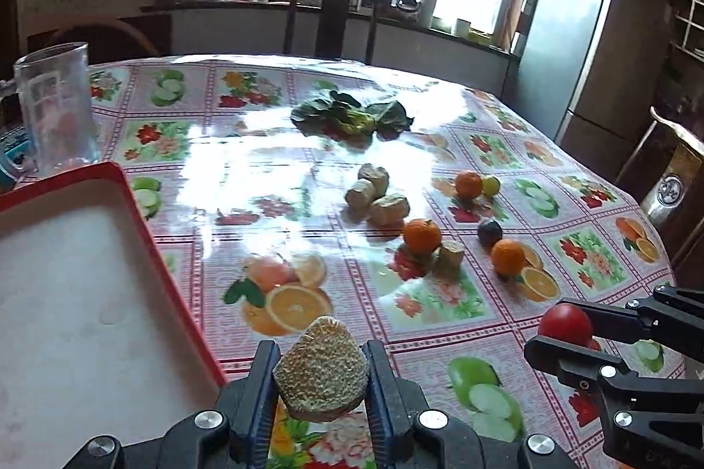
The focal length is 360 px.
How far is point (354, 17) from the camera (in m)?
1.355
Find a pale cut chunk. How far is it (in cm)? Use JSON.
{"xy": [322, 374], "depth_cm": 9.6}
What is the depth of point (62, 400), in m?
0.168
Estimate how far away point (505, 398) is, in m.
0.219
